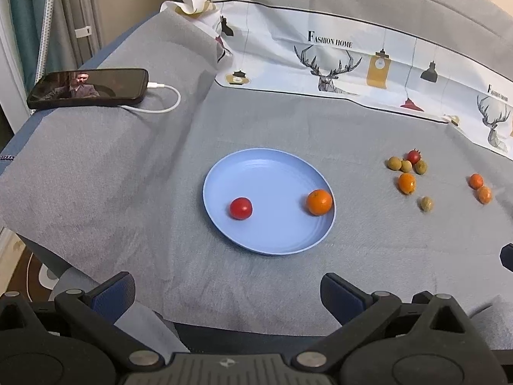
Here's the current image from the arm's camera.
To get the phone sliding toward the red tomato @ (240, 208), which side of it do I hit, right or left, camera view?
left
If I flick the phone sideways toward whichever left-or-right border of the image is closest, does it go left or right?
left
If the brown-green round fruit @ (394, 163) drifted to the right in the image, would it gain clearance from the red tomato @ (240, 208)?
yes
